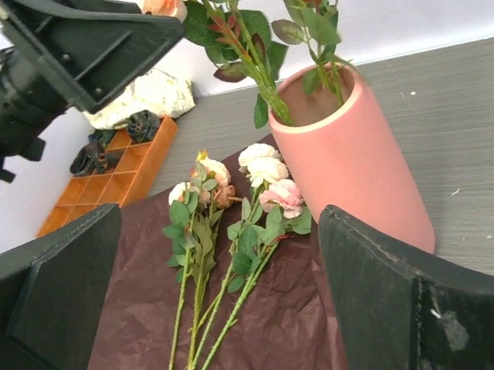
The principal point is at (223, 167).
Assuming camera axes x right, y down, z forward, what's the position vector of the salmon-pink vase with respect to the gripper fingertips, in centimeters?
[9.6, -3.3, 15.3]
Vector, fingertips to the peach rose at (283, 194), camera axes x right, y down, z forward, centimeters.
[9.1, 2.3, 41.1]
